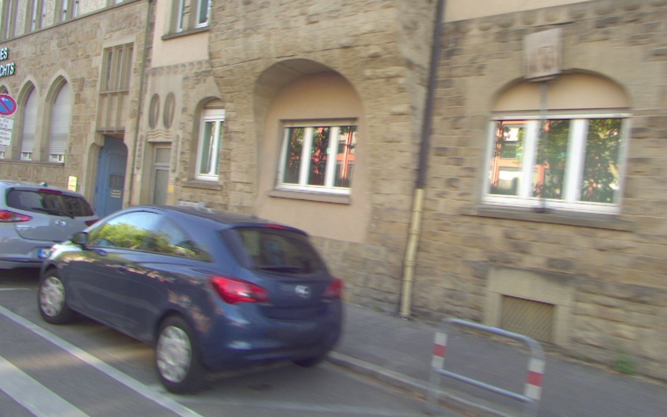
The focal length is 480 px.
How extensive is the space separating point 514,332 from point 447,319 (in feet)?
3.38

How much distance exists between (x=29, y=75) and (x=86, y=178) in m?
6.25

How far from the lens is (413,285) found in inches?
300

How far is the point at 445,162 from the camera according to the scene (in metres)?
7.51

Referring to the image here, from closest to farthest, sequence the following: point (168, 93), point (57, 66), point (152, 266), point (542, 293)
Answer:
point (152, 266) → point (542, 293) → point (168, 93) → point (57, 66)

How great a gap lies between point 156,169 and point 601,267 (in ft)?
37.0

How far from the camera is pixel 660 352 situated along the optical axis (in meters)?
5.36

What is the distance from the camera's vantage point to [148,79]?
13597 millimetres

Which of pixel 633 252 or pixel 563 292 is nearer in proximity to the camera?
pixel 633 252

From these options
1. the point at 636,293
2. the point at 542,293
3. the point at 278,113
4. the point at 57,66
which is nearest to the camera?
the point at 636,293

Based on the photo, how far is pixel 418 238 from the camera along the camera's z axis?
7.69 meters

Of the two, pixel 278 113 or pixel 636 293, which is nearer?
pixel 636 293

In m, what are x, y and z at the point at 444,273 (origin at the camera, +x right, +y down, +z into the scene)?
(1.73, 0.98, 7.33)

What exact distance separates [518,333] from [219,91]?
7.30 meters

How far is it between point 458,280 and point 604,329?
2.10 metres

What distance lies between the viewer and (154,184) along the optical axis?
44.2ft

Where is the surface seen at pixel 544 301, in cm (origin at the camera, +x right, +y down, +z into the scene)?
(290, 122, 630)

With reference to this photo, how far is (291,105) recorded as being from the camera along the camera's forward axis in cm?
960

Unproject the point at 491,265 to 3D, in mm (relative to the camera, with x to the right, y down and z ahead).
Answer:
(2323, 804, 6831)

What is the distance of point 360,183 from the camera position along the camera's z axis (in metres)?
8.37

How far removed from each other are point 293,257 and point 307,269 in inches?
7.2

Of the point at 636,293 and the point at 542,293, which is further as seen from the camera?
the point at 542,293

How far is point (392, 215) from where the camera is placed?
782cm
